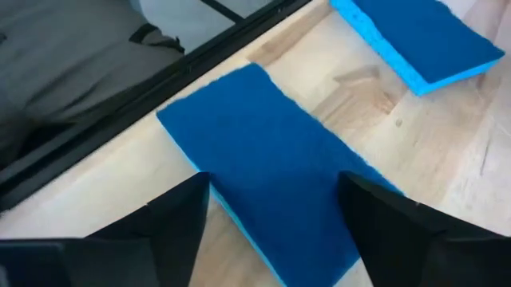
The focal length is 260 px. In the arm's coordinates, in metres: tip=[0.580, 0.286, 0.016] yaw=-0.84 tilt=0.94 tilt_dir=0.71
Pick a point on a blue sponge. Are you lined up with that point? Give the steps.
Blue sponge: pixel (279, 191)
Going straight down, the gripper lands at: (279, 184)
Gap right in the image ≈ 0.000 m
Gap up in the image ≈ -0.003 m
Image right, in the arm's axes = (cos(yaw), sin(yaw)) = (cos(-0.84), sin(-0.84)) = (0.667, -0.745)
Image up, in the arm's axes = (-sin(yaw), cos(yaw)) = (0.745, 0.667)
Move = gap right * image right + gap up * image up = 0.000 * (0.667, -0.745) + (-0.003) * (0.745, 0.667) = (-0.002, -0.002) m
Goal = tip + move = (0.580, 0.286) + (-0.002, -0.002) = (0.578, 0.284) m
Distance to move = sqrt((-0.002)^2 + (-0.002)^2) = 0.003 m
Lined up (within 0.02 m)? 0.003 < 0.02, so yes
